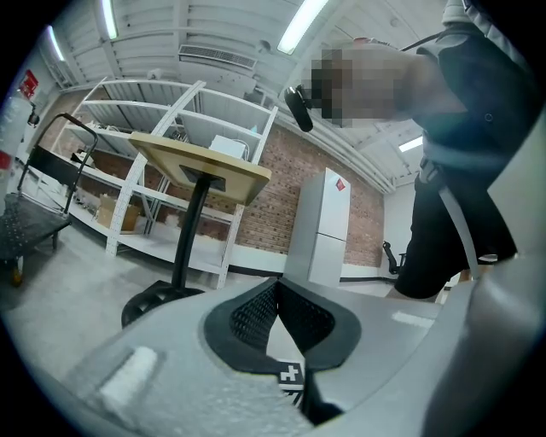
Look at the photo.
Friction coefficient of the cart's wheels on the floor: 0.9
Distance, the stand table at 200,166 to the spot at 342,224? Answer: 1.59m
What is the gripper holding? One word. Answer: Nothing
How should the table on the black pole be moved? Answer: Keep it upright, gripping the pole
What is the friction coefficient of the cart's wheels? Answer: 0.9
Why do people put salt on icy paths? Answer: Salt lowers the freezing point of water, so the ice melts.
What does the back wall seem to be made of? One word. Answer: Brick
